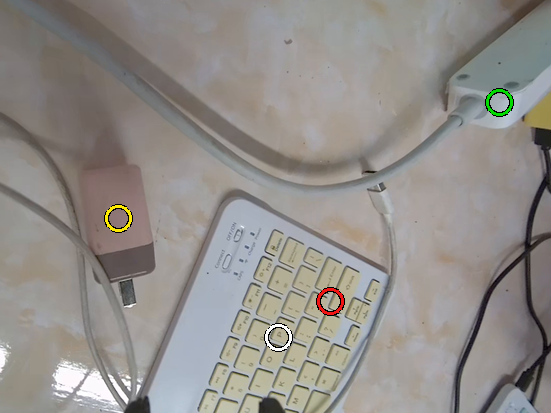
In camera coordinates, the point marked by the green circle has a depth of 25 cm.
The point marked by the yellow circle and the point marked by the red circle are 16 cm apart.
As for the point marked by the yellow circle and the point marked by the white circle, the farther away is the point marked by the white circle.
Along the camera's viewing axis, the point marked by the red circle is 25 cm out.
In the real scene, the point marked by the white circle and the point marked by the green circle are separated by 19 cm, point to point.
